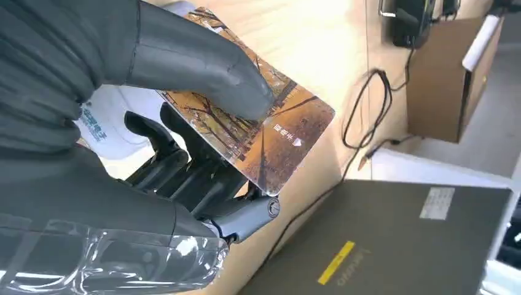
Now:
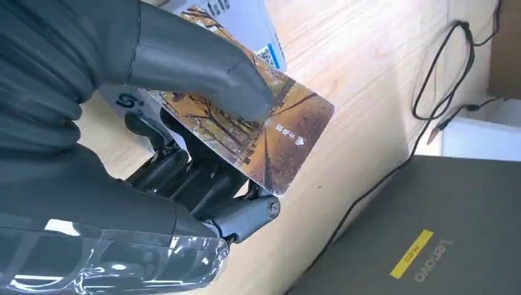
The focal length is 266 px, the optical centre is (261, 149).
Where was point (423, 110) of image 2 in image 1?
[352, 140]
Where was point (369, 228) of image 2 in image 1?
[304, 243]
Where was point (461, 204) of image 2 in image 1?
[377, 218]
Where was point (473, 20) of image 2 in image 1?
[389, 71]
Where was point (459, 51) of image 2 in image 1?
[379, 94]
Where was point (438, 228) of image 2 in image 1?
[361, 241]
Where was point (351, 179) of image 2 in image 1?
[288, 197]
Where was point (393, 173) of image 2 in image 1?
[327, 194]
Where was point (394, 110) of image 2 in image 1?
[326, 138]
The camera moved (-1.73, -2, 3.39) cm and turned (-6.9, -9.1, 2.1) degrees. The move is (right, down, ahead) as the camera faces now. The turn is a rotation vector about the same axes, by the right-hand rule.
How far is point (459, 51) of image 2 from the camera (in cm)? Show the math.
Match in image 1: (379, 94)
Lens distortion: small
Corrected for the turn = (379, 94) rotated by (6.9, 9.1, -2.1) degrees = (436, 47)
Disparity in x = 436 - 459 = -23 px
Pixels from centre = 436 - 261 = 175 px
Depth = (focal length * move right - pixels from centre * move ahead) / disparity = (266 * (-1.73) - 175 * 3.39) / (-23) = (-460.18 - 593.25) / (-23) = -1053.43 / (-23) = 45.8 cm
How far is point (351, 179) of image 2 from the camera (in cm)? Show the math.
Match in image 1: (288, 197)
Lens distortion: small
Corrected for the turn = (288, 197) rotated by (6.9, 9.1, -2.1) degrees = (332, 164)
Disparity in x = 332 - 351 = -19 px
Pixels from centre = 332 - 261 = 71 px
Depth = (focal length * move right - pixels from centre * move ahead) / disparity = (266 * (-1.73) - 71 * 3.39) / (-19) = (-460.18 - 240.69) / (-19) = -700.87 / (-19) = 36.9 cm
